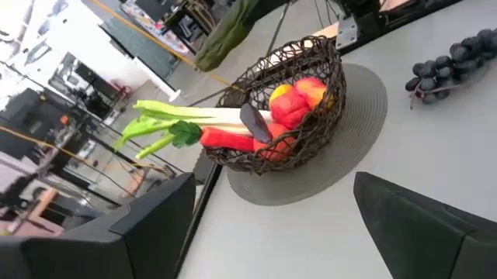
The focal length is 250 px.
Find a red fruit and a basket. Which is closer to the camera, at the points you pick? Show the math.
Red fruit: at (289, 108), depth ≈ 45.8 cm
Basket: at (307, 57), depth ≈ 53.8 cm
Comparison: 45.8 < 53.8
Closer to the camera: red fruit
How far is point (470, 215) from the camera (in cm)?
6.6
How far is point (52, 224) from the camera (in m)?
2.16
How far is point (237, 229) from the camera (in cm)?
46.5
